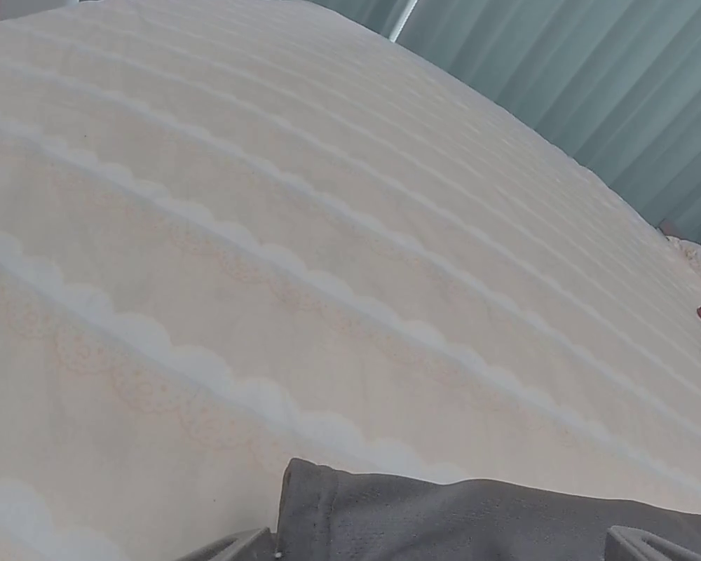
Which is further into the scene, point x=136, y=480 or point x=411, y=60? Reply in plain English. Looking at point x=136, y=480 and point x=411, y=60, the one further back is point x=411, y=60.
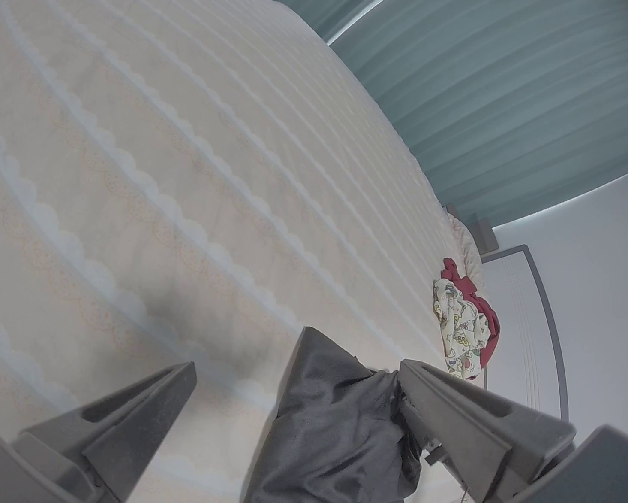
Which is further into the scene, point x=424, y=344 or point x=249, y=280? Reply in plain English. Looking at point x=424, y=344 and point x=249, y=280, the one further back is point x=424, y=344.
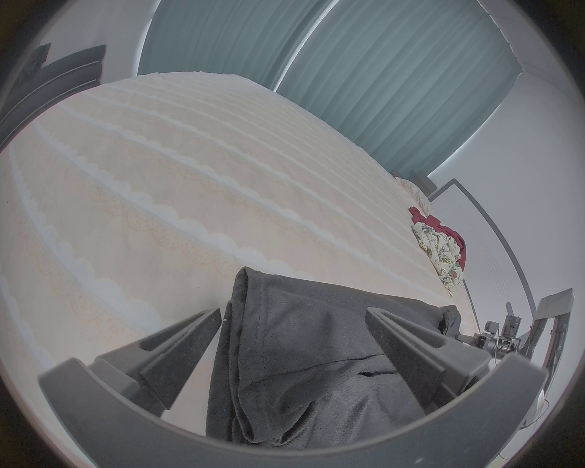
Which is further into the scene, point x=379, y=256 or point x=297, y=121? Reply in plain English. Looking at point x=379, y=256 and point x=297, y=121, the one further back is point x=297, y=121.
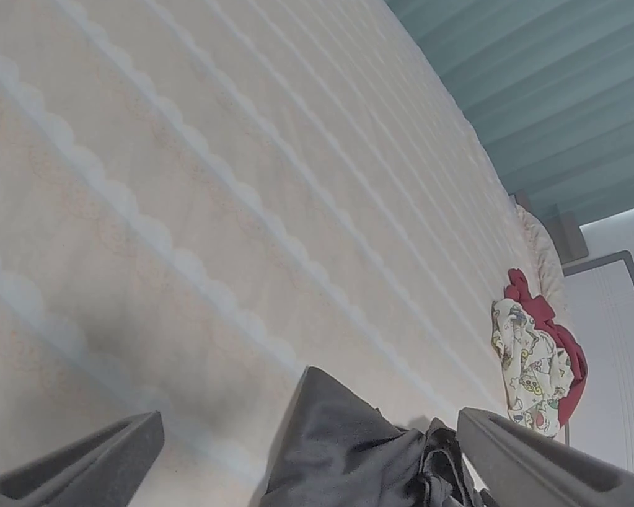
Which is further into the scene, point x=114, y=390 or point x=54, y=404? Reply in plain English. Looking at point x=114, y=390 and point x=54, y=404, the one further back is point x=114, y=390.
